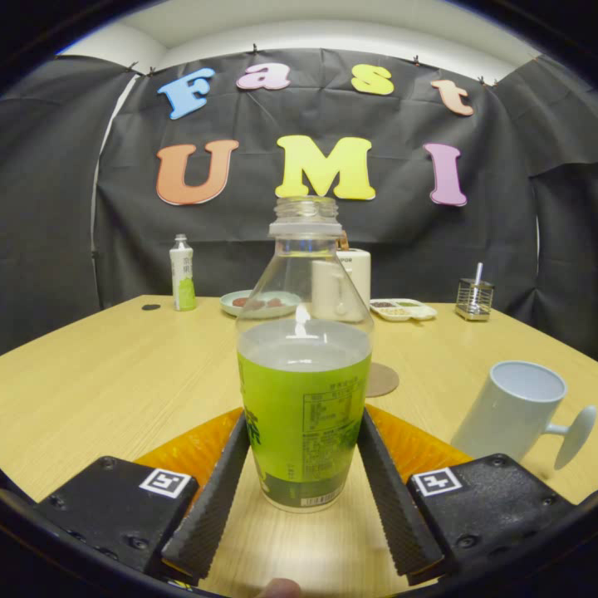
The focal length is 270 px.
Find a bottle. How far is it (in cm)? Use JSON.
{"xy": [304, 322], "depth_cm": 10.4}
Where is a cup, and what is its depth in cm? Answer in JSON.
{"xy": [503, 426], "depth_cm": 12.6}
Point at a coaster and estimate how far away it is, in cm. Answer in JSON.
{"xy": [382, 383], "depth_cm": 31.0}
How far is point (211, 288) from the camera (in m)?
0.845
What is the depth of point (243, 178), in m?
0.775
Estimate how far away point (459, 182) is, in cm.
75.5
